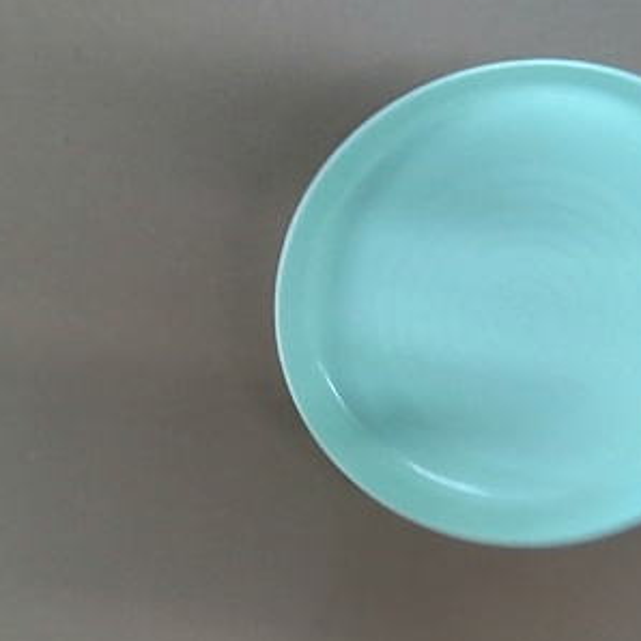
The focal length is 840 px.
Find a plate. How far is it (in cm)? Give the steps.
Pixel: (536, 285)
Edge pixels: (535, 61), (535, 545)
Apparent size = 545 - 61 = 484 px
Physical size ≈ 18.5 cm
Depth = focal length · physical size / apparent size = 840 · 18.5 / 484 = 32.1 cm
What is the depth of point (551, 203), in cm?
29.6
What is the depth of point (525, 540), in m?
0.349
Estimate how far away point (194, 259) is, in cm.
32.6
